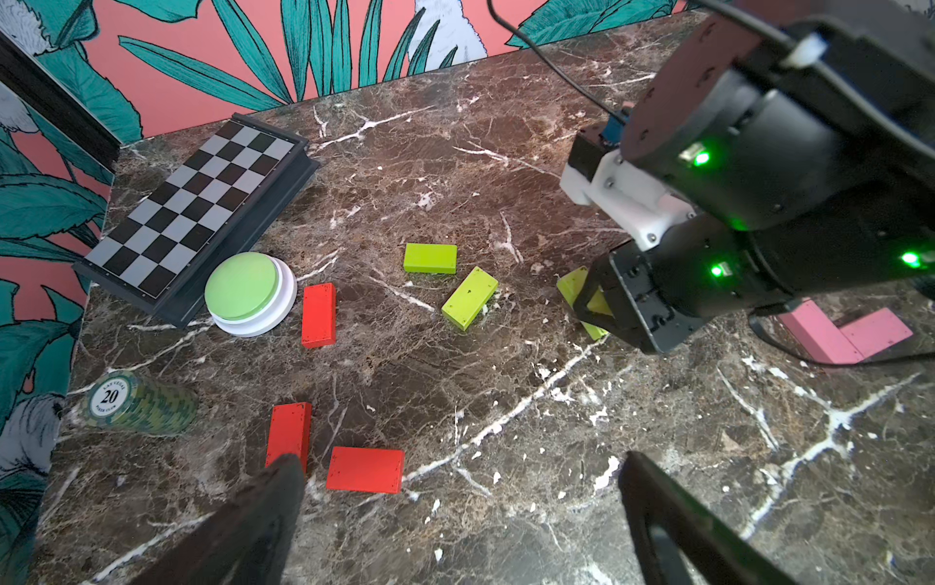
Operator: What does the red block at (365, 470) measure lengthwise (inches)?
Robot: 2.4 inches
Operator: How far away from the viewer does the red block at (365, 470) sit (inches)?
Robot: 10.7 inches
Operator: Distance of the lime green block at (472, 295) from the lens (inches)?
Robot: 13.3 inches
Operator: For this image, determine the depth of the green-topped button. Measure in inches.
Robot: 13.0 inches
